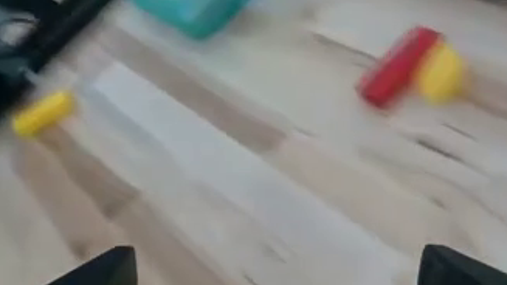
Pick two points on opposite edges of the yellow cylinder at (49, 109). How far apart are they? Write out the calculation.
Actual size ≈ 8.1 cm
Opposite edges: (14, 130), (73, 96)
Size in pixels = √((73 − 14)² + (130 − 96)²) = 68 px
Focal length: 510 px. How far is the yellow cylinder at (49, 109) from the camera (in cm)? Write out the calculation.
Distance = focal length × actual size ÷ size in pixels = 510 × 8.1 ÷ 68 = 60.8 cm
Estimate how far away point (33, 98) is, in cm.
63.5
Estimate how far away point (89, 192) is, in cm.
50.1
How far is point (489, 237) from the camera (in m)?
0.322
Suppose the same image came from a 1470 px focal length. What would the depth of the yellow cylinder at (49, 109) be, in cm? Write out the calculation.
Distance = focal length × actual size ÷ size in pixels = 1470 × 8.1 ÷ 68 = 175.1 cm
